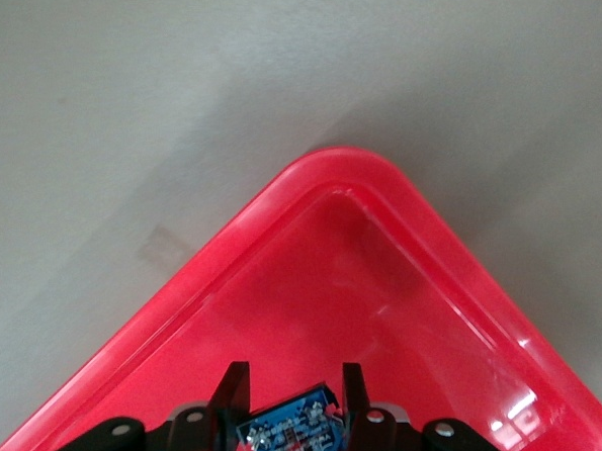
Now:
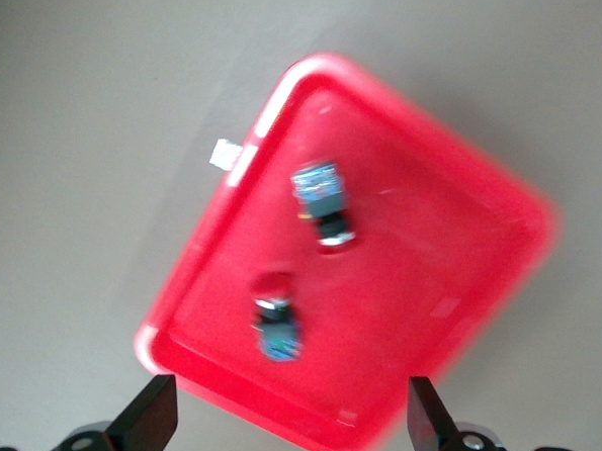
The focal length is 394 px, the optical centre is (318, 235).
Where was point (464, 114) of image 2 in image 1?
[539, 273]
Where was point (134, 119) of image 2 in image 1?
[15, 166]
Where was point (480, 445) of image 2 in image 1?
on the gripper
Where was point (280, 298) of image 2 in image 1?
out of view
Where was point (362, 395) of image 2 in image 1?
out of view
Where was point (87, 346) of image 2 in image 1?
out of view
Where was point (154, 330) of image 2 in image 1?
out of view
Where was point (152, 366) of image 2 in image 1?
out of view
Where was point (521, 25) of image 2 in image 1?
out of view
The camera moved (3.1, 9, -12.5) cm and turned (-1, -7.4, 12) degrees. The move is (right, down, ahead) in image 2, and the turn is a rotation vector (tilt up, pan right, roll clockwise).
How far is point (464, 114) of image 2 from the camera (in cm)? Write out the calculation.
Same point in image 1: (539, 273)
Lens distortion: small
With the camera's turn undone = (539, 273) rotated by (1, 7.4, -12) degrees = (614, 213)
Shift in x = 614 - 464 = 150 px
Pixels from centre = 614 - 318 = 296 px
Depth = (focal length · move right - pixels from centre · move ahead) / shift = (394 · 3.1 - 296 · (-12.5)) / 150 = (1221.4 - (-3700)) / 150 = 4921.4 / 150 = 32.8 cm
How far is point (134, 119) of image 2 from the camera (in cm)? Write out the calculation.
Same point in image 1: (15, 166)
Lens distortion: small
With the camera's turn undone = (15, 166) rotated by (1, 7.4, -12) degrees = (81, 219)
Shift in y = 219 - 119 = 100 px
Pixels from centre = 219 - 235 = -16 px
Depth = (focal length · move down - pixels from centre · move ahead) / shift = (394 · 9 - (-16) · (-12.5)) / 100 = (3546 - 200) / 100 = 3346 / 100 = 33.5 cm
